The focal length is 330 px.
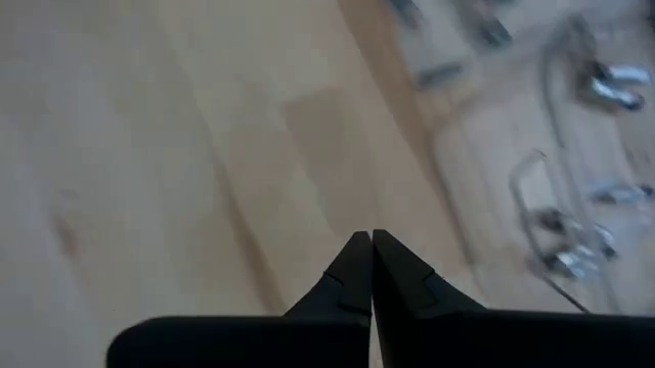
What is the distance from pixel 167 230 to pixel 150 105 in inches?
2.81

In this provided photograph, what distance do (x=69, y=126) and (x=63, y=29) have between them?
54 mm

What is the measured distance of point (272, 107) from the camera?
205 millimetres

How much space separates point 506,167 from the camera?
0.24 m

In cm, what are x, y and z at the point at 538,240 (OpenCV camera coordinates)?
(15.3, 4.0, 24.4)

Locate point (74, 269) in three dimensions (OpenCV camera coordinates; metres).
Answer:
(-0.135, 0.044, 0.173)

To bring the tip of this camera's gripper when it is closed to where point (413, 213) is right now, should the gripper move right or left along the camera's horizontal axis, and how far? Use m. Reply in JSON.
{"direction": "right", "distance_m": 0.045}

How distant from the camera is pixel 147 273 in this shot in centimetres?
18.1

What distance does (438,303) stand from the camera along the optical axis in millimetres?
60

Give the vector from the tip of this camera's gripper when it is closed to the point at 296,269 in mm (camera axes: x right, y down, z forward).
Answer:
(-32, 32, 91)

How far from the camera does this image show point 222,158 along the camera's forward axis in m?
0.20

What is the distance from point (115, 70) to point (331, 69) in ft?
0.41

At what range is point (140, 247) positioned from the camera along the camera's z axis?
0.594ft

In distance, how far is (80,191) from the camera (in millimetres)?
176

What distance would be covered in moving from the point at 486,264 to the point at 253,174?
0.17 meters

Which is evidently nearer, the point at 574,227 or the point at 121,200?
the point at 121,200

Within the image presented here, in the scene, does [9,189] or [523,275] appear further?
[523,275]

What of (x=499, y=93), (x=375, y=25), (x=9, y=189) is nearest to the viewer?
(x=9, y=189)

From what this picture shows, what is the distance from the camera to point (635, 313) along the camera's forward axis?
258mm

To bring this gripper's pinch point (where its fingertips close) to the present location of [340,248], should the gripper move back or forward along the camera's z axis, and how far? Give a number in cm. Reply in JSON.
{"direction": "forward", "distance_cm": 9.9}

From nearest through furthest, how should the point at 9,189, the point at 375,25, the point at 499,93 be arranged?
the point at 9,189 < the point at 375,25 < the point at 499,93

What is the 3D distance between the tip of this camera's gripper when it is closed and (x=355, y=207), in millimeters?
104

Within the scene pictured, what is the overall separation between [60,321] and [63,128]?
3.98 inches

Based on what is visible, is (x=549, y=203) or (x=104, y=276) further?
(x=549, y=203)

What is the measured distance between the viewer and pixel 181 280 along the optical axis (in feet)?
0.61

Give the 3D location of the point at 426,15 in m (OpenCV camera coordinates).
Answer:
(0.068, -0.121, 0.236)

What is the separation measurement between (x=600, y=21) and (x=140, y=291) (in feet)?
1.29
